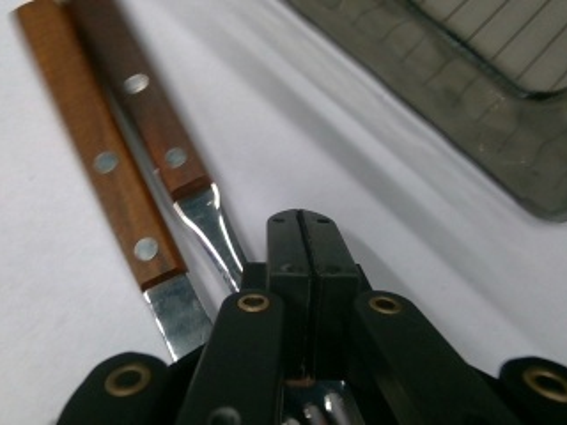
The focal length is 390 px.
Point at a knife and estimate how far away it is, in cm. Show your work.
Pixel: (137, 224)
Endpoints: (95, 184), (135, 165)
Size in the image = sqrt((135 - 95)**2 + (184 - 165)**2) = 44 px
Actual size ~ 1.2 cm
Distance = focal length * actual size / size in the image = 390 * 1.2 / 44 = 10.6 cm
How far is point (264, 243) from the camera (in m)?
0.110
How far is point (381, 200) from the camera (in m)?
0.116
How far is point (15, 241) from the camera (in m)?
0.108
